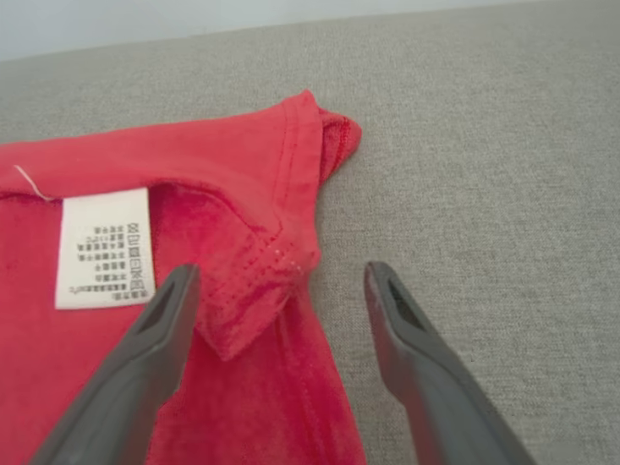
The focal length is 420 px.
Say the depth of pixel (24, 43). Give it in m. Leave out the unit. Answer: 0.53
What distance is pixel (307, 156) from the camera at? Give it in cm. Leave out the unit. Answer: 19
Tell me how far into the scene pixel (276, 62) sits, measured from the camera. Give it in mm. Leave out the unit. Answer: 299
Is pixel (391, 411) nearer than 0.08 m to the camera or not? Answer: no
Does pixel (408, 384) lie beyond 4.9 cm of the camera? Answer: yes
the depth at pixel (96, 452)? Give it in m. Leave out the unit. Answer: 0.06
